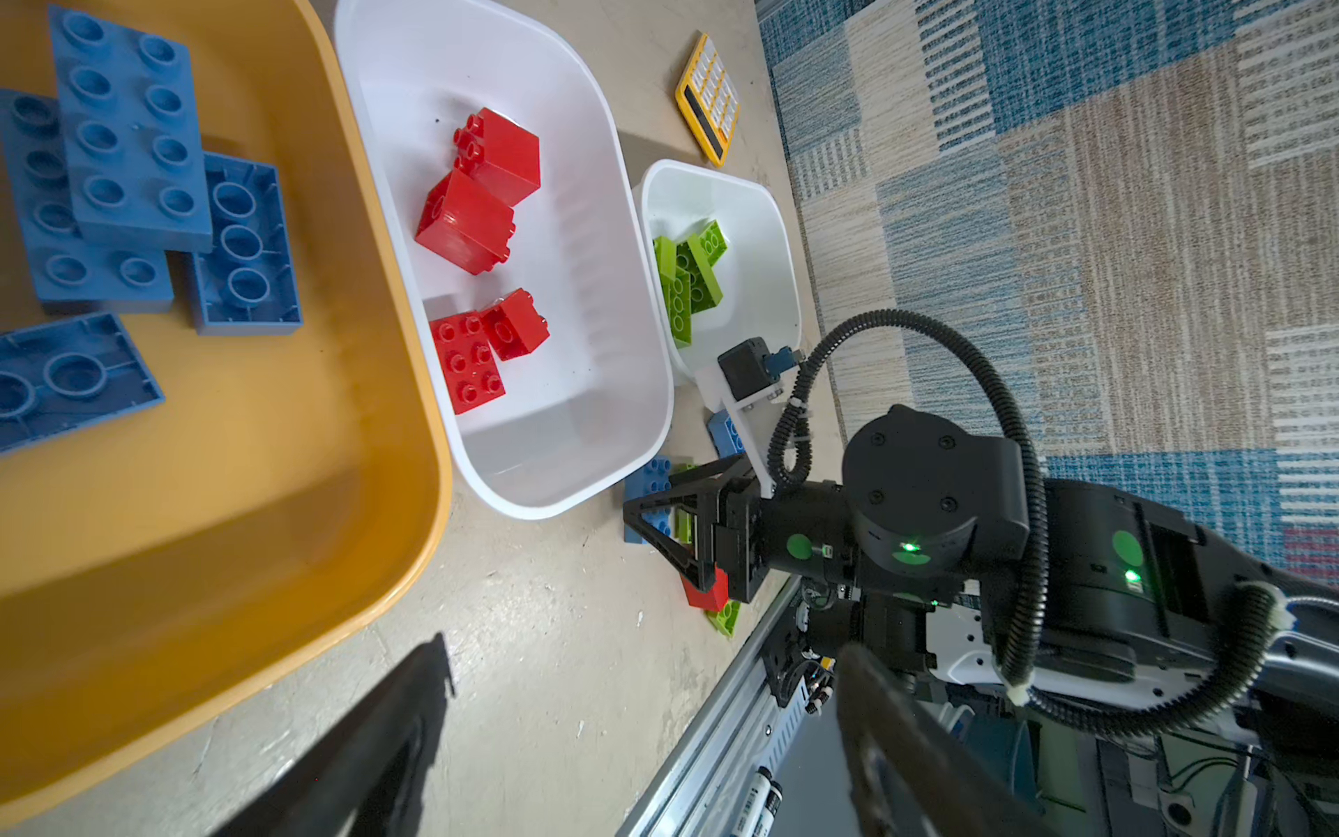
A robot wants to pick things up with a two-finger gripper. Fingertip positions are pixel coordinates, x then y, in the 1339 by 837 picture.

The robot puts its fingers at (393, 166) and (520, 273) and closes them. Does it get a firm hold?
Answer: Yes

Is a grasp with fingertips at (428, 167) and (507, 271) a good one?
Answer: Yes

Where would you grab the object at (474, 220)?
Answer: [[381, 195], [524, 260]]

